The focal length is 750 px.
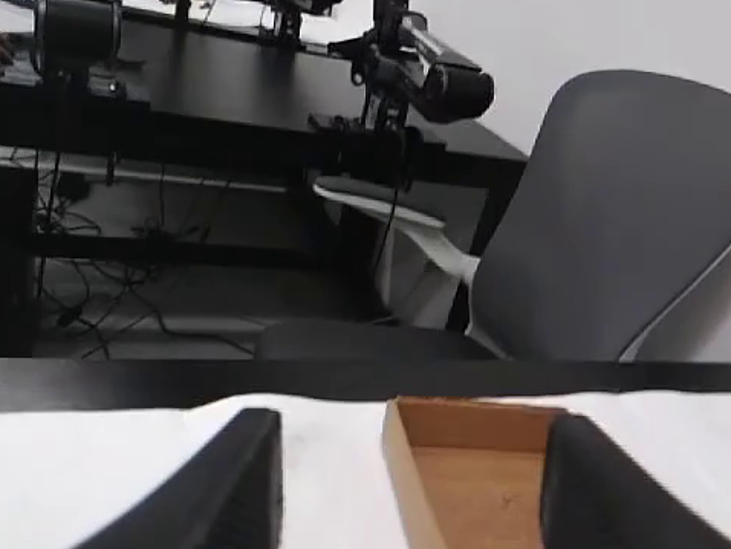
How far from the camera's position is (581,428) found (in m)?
0.108

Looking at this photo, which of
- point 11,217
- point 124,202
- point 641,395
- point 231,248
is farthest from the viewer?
point 124,202

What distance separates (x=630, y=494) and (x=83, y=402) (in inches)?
20.01

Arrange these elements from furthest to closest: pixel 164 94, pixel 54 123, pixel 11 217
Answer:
pixel 11 217 → pixel 164 94 → pixel 54 123

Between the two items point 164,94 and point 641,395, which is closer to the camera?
point 641,395

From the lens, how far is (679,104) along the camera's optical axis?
108.8 cm

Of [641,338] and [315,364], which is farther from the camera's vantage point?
[641,338]

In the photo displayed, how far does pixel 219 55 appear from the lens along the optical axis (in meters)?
1.812

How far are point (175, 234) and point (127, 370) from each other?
177.8 centimetres

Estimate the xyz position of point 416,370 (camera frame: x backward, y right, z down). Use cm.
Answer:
(-67.1, 4.6, 8.6)

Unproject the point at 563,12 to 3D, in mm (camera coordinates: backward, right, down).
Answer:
(-1416, 375, -496)

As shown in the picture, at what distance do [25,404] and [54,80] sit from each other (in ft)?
2.653

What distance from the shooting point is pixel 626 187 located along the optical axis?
43.43 inches

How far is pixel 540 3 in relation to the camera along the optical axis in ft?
4.869

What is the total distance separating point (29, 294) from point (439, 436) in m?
1.322

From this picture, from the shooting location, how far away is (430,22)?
6.316 feet

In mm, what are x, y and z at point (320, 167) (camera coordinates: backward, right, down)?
(-1386, -82, -197)

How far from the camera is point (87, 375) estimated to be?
56.8 centimetres

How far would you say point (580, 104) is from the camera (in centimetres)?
125.2

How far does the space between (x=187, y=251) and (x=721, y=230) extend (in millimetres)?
1614

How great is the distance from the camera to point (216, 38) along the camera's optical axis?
202.1 cm

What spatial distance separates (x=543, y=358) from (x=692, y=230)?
0.317 meters
